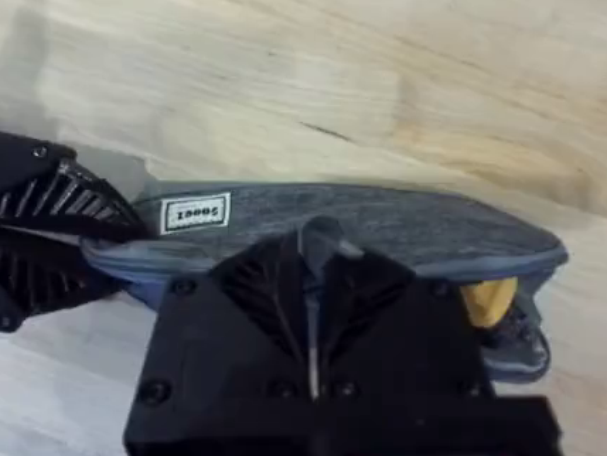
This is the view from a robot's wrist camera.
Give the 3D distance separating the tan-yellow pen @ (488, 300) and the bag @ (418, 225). I'd say 4.9 cm.
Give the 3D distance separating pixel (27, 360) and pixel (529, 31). I'd say 35.9 cm.
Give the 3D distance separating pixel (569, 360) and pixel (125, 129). I'd say 29.4 cm.
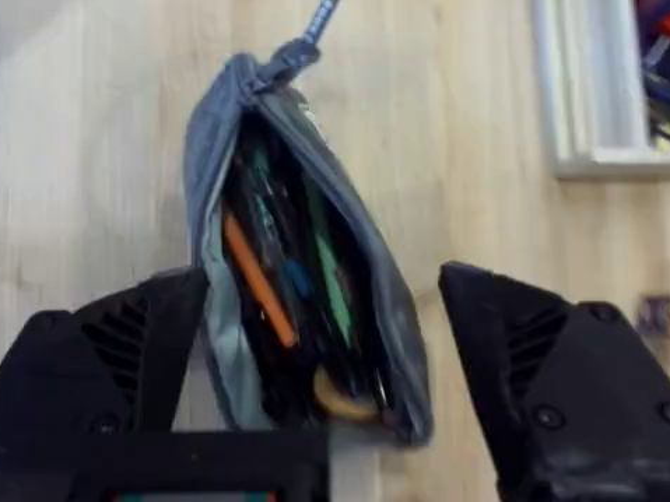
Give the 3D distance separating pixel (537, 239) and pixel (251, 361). I'd say 22.4 cm.
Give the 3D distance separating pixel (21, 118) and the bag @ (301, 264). I'd say 19.0 cm.
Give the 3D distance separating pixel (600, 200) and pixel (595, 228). I'd say 2.2 cm.
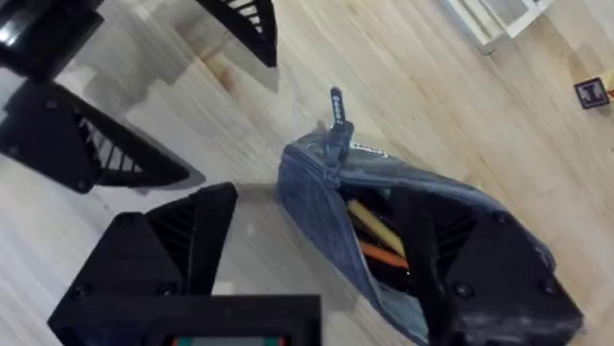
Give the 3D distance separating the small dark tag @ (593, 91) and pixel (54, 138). I'd say 46.5 cm.
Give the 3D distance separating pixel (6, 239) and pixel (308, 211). I'd say 24.0 cm.
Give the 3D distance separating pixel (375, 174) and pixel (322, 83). I'd say 12.9 cm.
